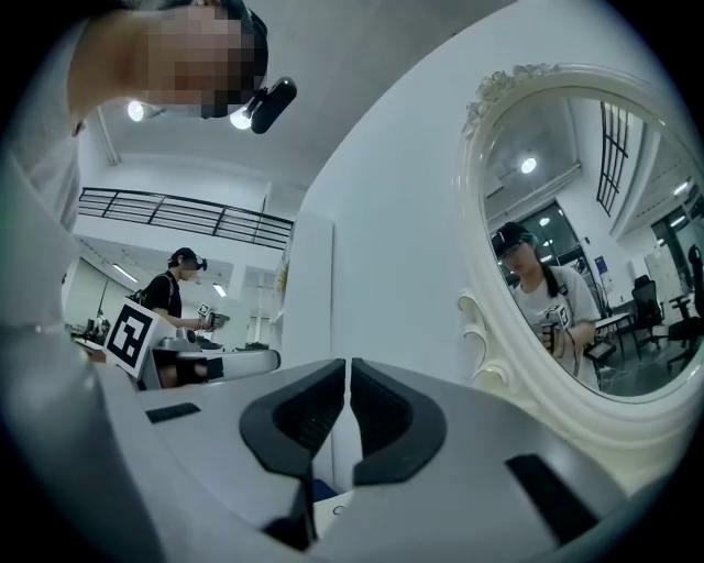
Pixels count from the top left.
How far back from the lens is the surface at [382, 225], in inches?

Roughly 24.3 inches from the viewpoint.

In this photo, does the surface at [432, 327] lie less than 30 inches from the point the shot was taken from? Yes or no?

Yes

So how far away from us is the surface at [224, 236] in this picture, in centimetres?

268.2 centimetres, roughly.

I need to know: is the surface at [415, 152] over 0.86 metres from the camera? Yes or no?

No

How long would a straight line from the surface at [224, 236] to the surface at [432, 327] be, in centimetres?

Looks like 365.2 centimetres.

